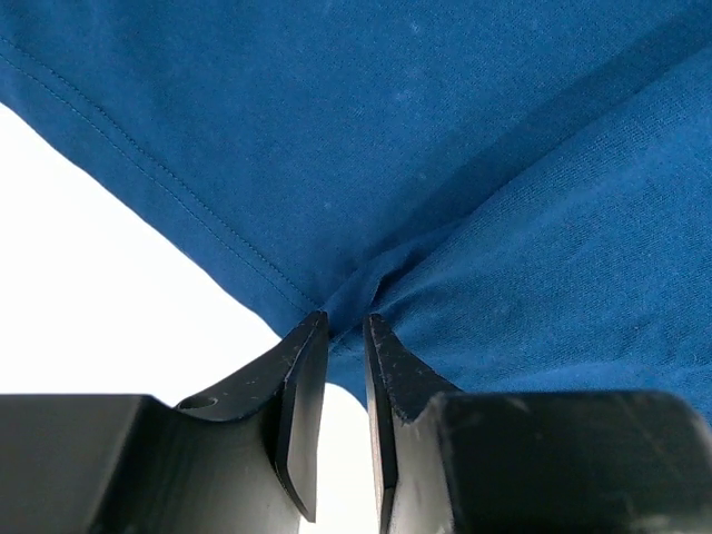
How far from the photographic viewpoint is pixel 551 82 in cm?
11.7

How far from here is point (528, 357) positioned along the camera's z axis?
14.4 cm

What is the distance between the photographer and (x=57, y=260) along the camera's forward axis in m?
0.200

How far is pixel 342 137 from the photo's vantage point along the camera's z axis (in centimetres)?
13.7

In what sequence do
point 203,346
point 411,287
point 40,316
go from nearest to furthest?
point 411,287, point 203,346, point 40,316

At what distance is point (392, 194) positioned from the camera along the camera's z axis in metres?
0.140

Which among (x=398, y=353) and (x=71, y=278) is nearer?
(x=398, y=353)

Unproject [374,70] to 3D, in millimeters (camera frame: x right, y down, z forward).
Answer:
(4, -59, 126)

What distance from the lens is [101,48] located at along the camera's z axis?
0.146 meters

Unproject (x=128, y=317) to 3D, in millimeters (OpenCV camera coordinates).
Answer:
(-109, 21, 205)

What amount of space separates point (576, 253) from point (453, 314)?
42mm

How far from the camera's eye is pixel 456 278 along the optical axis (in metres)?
0.140

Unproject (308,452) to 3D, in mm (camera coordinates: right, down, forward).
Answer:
(-12, 43, 105)

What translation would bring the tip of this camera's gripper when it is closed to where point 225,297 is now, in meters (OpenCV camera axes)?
(-0.051, -0.006, 0.035)

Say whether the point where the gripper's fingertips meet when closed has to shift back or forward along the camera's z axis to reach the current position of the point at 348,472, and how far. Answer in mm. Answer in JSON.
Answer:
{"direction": "forward", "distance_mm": 68}

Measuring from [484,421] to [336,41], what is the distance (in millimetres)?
122

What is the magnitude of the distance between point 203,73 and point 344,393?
5.37 inches

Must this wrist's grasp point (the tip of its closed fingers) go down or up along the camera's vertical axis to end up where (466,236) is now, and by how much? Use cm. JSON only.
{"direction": "up", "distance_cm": 2.7}

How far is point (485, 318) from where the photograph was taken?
14.3cm

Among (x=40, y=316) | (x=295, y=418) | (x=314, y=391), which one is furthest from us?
(x=40, y=316)

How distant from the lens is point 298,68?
13.1cm

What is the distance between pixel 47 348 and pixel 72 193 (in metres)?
0.104

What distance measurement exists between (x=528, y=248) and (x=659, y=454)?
0.106 meters

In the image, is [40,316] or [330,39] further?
[40,316]

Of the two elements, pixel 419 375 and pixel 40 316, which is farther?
pixel 40 316

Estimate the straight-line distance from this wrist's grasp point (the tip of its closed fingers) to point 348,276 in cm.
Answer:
1.7

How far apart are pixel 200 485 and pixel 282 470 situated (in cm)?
3.1
